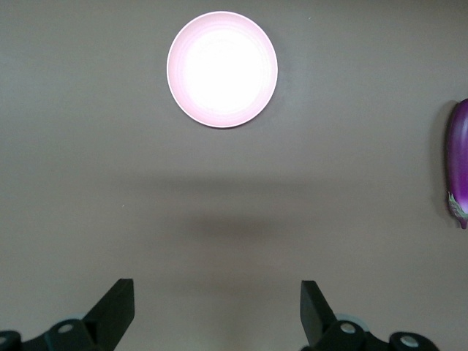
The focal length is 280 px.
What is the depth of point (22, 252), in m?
0.59
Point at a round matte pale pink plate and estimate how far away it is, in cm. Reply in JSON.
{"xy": [221, 58], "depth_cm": 51.3}
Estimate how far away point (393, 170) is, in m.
0.55
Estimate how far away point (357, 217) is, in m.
0.56
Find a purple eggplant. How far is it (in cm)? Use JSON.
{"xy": [457, 137], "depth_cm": 51.4}
